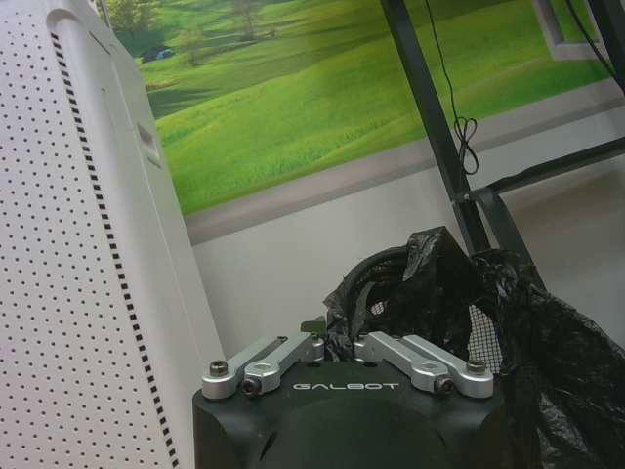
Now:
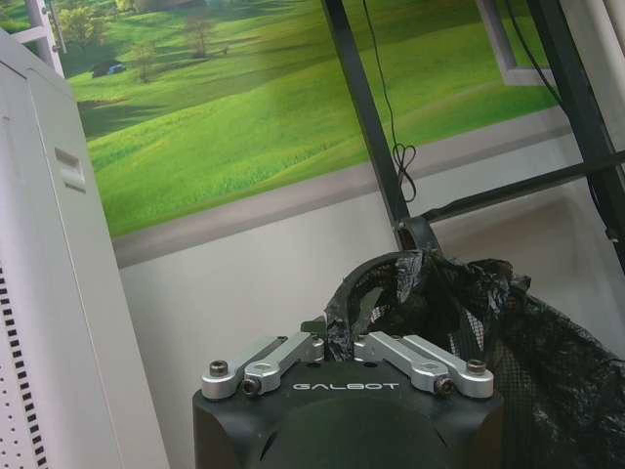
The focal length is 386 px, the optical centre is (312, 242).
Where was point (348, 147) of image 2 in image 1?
[401, 124]
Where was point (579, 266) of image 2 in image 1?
out of view
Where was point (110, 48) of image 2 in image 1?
[158, 33]
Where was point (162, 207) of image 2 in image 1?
[216, 190]
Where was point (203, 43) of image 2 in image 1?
[251, 26]
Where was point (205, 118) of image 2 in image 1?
[256, 100]
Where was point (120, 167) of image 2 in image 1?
[173, 151]
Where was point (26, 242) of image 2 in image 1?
[131, 210]
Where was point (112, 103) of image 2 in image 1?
[162, 87]
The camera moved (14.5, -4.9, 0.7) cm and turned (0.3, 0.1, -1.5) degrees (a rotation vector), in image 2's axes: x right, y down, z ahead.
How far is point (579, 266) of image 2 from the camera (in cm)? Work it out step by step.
Same point in image 1: out of view, so can't triangulate
Depth ≈ 102.7 cm
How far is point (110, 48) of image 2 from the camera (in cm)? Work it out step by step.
Same point in image 1: (158, 33)
Lens distortion: small
With the camera's turn undone = (158, 33) rotated by (-0.3, -0.1, 1.5) degrees = (163, 32)
Parallax in x = 163 − 110 = 53 px
Pixels from centre = 163 − 312 = -149 px
Depth = (focal length × move right − pixels from centre × move ahead) / parallax = (386 × 14.5 − (-149) × 0.7) / 53 = (5597 − (-104.3)) / 53 = 5701.3 / 53 = 107.6 cm
